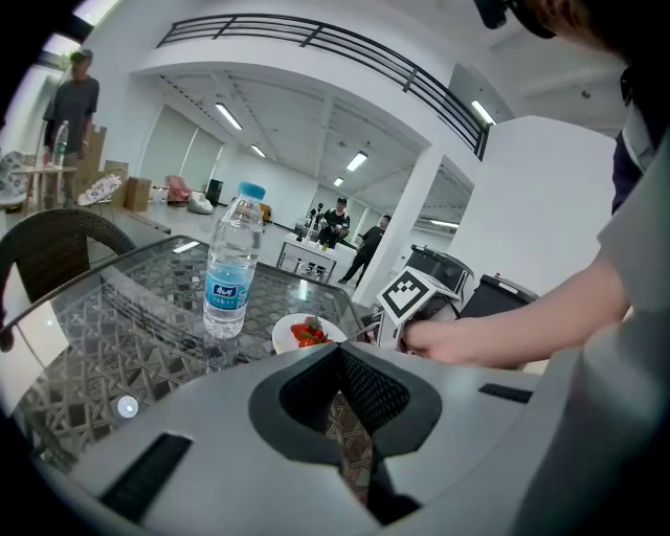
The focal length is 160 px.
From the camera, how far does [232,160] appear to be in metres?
4.340

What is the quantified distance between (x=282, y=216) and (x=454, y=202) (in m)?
5.308

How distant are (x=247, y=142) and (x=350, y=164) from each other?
3.852 metres

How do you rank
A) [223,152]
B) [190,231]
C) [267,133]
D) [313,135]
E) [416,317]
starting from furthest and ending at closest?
1. [223,152]
2. [267,133]
3. [313,135]
4. [190,231]
5. [416,317]

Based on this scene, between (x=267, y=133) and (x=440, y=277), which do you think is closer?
(x=440, y=277)

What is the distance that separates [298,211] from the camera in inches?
218.44

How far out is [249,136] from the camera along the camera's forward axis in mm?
3536

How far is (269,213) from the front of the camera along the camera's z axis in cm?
532.1

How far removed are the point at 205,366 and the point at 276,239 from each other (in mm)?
4390

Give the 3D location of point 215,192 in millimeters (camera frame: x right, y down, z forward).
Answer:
(-3990, -2472, 4176)

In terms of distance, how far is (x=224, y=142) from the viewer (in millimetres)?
3996

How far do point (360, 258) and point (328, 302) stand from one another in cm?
260.9

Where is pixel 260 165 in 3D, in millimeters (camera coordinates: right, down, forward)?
(-2658, -3535, 4662)

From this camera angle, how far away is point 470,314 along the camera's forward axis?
33.09 inches

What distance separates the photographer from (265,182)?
194.56 inches

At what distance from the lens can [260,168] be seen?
4700 mm

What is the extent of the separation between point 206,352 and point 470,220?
264.1cm

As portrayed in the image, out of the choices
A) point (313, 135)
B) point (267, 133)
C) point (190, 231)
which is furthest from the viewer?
point (267, 133)

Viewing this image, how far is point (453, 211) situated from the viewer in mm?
3378

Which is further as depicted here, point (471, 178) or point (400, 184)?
point (400, 184)

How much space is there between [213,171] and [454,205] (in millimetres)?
7315

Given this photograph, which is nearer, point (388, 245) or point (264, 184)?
point (388, 245)

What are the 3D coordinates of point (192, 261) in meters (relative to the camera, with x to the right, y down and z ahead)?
(-0.372, -0.015, 0.325)
